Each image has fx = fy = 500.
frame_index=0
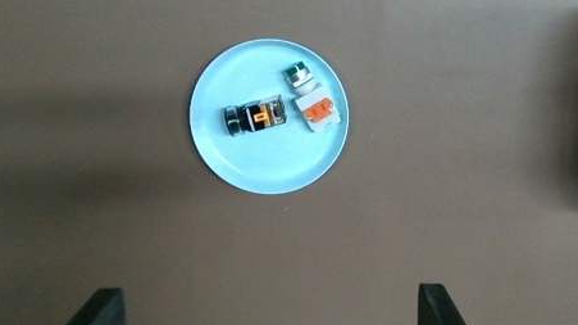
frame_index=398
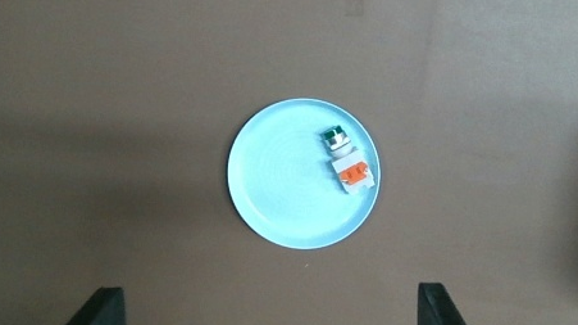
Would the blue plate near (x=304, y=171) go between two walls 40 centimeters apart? yes
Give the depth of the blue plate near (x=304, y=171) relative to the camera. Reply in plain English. The distance between the lens and the blue plate near (x=304, y=171) is 61.4 centimeters.
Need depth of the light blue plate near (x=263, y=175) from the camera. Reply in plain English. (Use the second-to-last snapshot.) The light blue plate near (x=263, y=175) has a depth from the camera of 60.3 centimeters.
